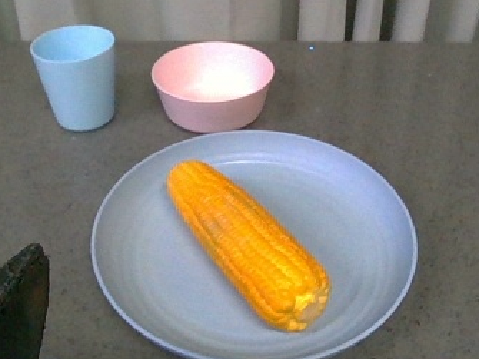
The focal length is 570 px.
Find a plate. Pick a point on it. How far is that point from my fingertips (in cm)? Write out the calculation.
Where the fingertips would meet: pixel (279, 257), depth ≈ 10.0 cm
Plate: pixel (343, 212), depth ≈ 44.6 cm
Forward = object depth − fingertip depth = 44.6 − 10.0 = 34.6 cm
Right of the fingertips ≈ 7.7 cm
Down from the fingertips ≈ 4.2 cm
Total distance = √(forward² + right² + down²) = √(34.6² + 7.7² + 4.2²) = 35.7 cm
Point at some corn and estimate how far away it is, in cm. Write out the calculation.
Pixel: (265, 262)
Edge pixels: (220, 268), (271, 216)
Size in the image = √((271 − 220)² + (268 − 216)²) = 73 px
Real size ≈ 4.8 cm
Distance = focal length × real size / size in the image = 570 × 4.8 / 73 = 37.5 cm
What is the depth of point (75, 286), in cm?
39.6
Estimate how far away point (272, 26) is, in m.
0.747
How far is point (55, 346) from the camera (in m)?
0.356
